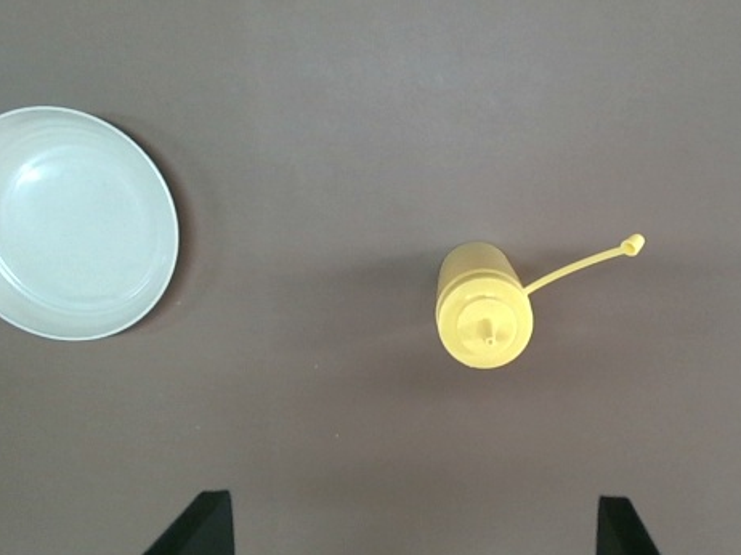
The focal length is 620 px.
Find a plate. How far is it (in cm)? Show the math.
Pixel: (60, 210)
Opposite edges: (60, 108), (60, 339)
Size in the image = 339 − 108 = 231 px
True size ≈ 19.8 cm
Distance from the camera = focal length × true size ÷ size in the image = 620 × 19.8 ÷ 231 = 53.1 cm
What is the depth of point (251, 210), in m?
0.543
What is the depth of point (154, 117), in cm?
52.7
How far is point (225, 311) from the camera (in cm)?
56.1
